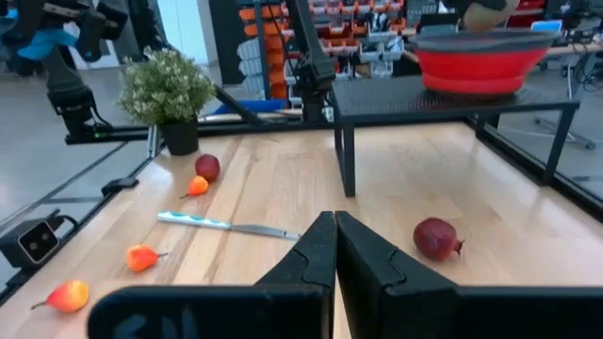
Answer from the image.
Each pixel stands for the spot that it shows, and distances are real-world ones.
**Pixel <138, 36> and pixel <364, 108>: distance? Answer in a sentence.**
The estimated distance from pixel <364, 108> to pixel <138, 36> is 21 inches.

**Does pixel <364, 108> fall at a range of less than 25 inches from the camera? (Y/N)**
Y

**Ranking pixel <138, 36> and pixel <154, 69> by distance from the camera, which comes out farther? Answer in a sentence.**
Comparing how far pixel <138, 36> and pixel <154, 69> are from the camera, the farther is pixel <138, 36>.

